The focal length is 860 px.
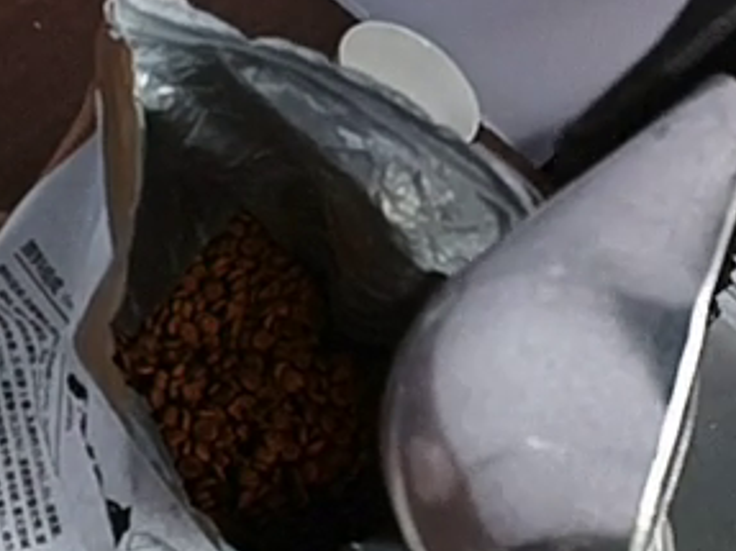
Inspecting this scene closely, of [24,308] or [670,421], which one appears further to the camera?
[24,308]

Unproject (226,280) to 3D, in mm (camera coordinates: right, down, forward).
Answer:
(-55, 2, 333)

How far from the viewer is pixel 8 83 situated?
50.3cm

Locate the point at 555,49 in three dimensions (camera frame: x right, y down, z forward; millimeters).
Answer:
(162, -198, 724)

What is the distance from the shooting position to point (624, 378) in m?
0.09

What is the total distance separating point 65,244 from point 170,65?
0.237 feet

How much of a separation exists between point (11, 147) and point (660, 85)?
420 mm

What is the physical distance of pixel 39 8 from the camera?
545 mm

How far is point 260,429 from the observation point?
0.30 meters

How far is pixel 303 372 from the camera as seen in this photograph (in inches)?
12.62

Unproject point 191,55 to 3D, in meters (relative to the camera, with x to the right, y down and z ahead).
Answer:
(-0.047, -0.055, 0.216)

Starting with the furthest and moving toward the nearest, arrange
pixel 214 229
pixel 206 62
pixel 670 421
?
pixel 214 229 → pixel 206 62 → pixel 670 421

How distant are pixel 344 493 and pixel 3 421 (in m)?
0.12

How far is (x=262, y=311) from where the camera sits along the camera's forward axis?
1.085 ft

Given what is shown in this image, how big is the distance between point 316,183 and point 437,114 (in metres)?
0.39

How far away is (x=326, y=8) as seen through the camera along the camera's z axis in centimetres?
70.6

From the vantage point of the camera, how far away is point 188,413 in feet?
0.98

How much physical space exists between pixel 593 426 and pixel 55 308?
20.5 centimetres

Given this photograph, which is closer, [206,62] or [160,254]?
[206,62]

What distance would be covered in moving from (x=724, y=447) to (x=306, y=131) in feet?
1.85

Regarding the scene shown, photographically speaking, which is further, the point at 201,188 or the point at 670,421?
the point at 201,188

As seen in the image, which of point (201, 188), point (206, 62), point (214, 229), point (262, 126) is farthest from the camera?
point (214, 229)

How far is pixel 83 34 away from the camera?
0.55m
